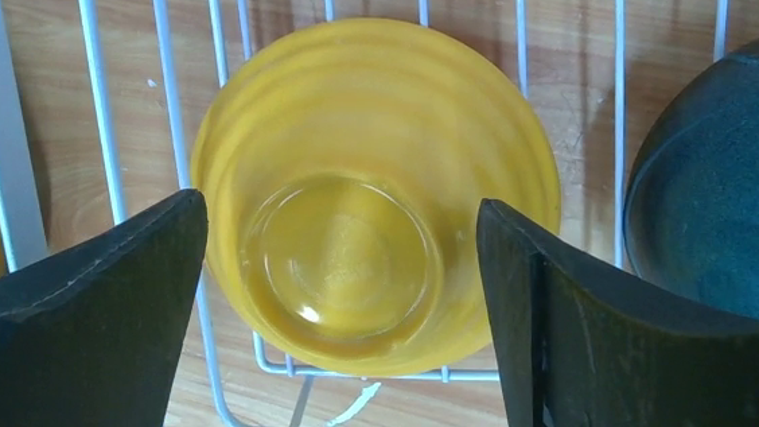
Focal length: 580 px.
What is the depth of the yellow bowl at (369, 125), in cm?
15.9
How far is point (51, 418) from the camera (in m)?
0.08
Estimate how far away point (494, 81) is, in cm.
16.5
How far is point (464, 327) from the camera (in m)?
0.16
